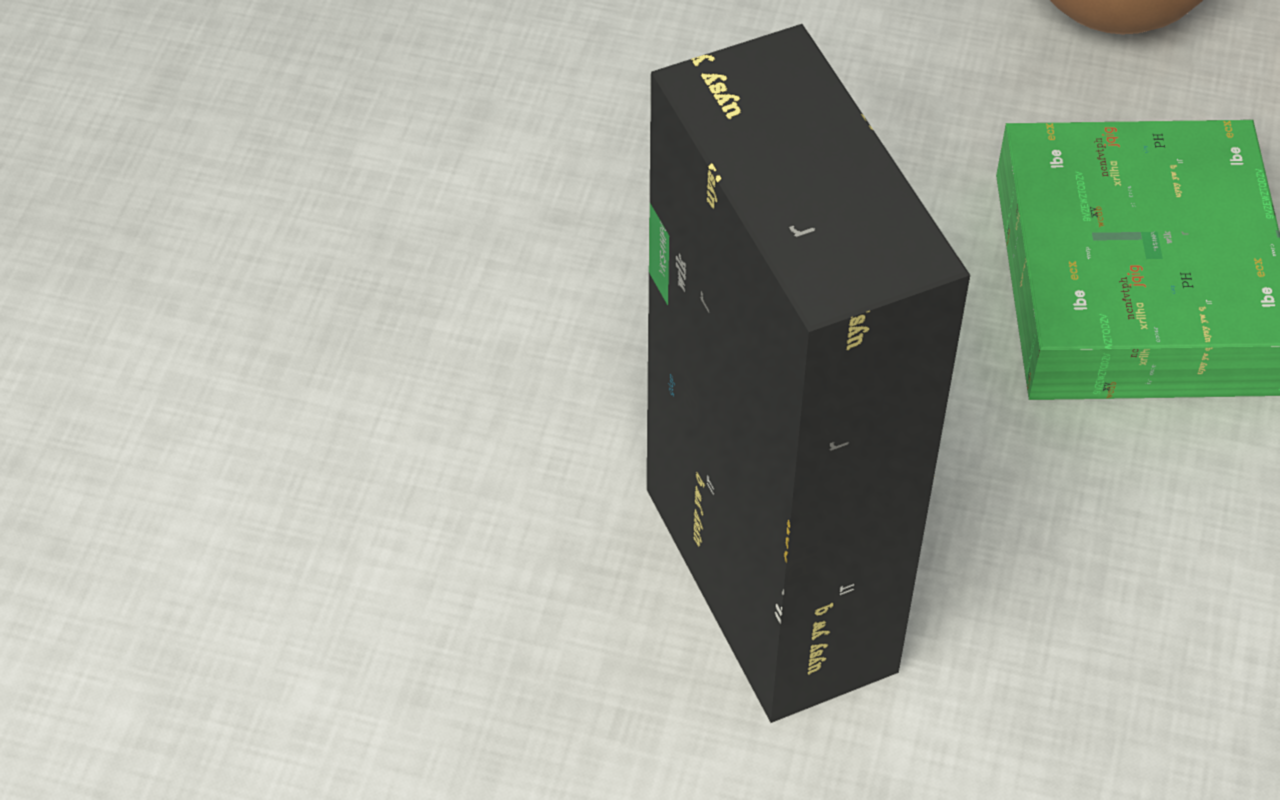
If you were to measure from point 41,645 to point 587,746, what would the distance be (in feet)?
0.51

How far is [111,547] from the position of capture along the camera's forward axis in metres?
0.69

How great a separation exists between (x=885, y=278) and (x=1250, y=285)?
0.751 feet

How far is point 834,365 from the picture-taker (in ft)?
1.75

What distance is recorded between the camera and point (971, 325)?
740 mm

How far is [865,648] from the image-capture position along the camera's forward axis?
0.65 metres

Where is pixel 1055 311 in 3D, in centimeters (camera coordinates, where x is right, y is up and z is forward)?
(12.1, 2.6, 71.0)

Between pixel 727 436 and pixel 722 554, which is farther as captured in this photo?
pixel 722 554

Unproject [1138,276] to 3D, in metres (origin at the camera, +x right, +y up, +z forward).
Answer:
(0.147, 0.036, 0.718)

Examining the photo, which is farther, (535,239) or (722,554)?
(535,239)

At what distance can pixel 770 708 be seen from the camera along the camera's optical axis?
653 mm

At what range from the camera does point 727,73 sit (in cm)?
56.1

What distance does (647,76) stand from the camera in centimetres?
80.0

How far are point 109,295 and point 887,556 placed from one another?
271 millimetres

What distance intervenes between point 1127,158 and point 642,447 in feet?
0.58

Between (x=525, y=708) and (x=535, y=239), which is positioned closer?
(x=525, y=708)

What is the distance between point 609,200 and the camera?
0.77m
